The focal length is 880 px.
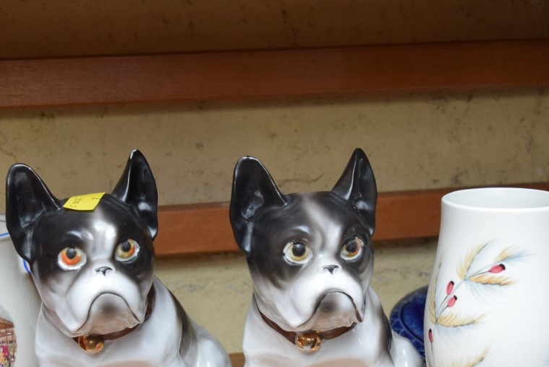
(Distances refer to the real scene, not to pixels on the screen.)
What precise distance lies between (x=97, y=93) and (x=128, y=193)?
0.82ft

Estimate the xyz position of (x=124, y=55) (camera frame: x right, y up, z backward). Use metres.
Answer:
(-0.16, 0.13, -0.93)

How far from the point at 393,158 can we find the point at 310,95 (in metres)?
0.13

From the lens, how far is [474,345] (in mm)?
674

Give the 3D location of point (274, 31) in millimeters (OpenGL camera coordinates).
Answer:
(-1, 171, -1008)

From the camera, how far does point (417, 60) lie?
3.25 ft

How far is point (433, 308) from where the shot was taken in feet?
2.32

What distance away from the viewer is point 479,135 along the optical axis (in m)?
1.08

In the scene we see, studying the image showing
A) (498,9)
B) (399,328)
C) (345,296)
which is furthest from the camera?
(498,9)

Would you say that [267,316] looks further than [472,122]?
No

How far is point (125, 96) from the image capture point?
0.92 m

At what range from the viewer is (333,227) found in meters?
0.65

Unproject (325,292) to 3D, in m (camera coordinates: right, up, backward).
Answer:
(0.04, -0.08, -0.63)

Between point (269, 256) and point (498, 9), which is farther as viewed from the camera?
point (498, 9)

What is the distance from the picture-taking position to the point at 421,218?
1024mm

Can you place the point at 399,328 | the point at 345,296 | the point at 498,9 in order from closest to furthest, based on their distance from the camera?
1. the point at 345,296
2. the point at 399,328
3. the point at 498,9

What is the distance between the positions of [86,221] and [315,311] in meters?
0.18

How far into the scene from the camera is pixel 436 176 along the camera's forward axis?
3.54 ft

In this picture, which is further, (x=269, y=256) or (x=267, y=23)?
(x=267, y=23)

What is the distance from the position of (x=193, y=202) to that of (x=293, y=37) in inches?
8.7

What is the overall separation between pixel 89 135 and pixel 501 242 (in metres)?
0.50

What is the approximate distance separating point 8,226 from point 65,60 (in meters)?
0.29

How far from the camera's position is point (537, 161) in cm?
111
